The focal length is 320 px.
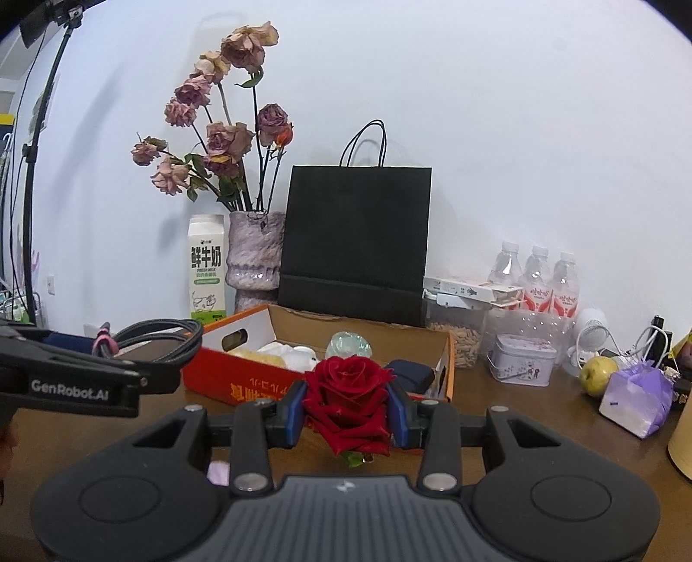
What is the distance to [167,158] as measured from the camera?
46.0 centimetres

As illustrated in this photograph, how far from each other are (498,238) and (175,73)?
98.4 centimetres

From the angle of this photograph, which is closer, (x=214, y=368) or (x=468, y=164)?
(x=214, y=368)

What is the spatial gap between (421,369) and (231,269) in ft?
1.276

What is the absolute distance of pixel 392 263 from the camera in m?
0.505

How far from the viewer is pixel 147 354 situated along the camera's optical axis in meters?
0.471

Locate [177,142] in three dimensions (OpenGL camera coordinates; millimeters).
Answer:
(-461, 459, -694)

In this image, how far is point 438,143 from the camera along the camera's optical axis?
1.785 feet

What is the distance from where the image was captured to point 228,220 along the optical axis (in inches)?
27.66

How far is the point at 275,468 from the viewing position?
26.6 centimetres

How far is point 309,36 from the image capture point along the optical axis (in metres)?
0.544

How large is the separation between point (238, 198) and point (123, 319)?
2.251 feet

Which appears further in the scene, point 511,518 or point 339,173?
point 339,173

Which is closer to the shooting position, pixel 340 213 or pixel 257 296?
pixel 340 213

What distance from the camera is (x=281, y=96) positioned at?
59.9cm

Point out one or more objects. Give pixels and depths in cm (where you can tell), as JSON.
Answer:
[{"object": "red rose", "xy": [350, 402], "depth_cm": 11.7}, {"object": "small tin", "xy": [521, 359], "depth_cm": 45.6}, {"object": "purple plastic bag", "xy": [636, 398]}, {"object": "green apple", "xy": [599, 374], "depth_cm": 38.1}]

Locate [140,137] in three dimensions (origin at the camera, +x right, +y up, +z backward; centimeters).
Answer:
(-63.3, 53.3, -72.5)

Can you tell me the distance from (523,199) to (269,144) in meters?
0.472
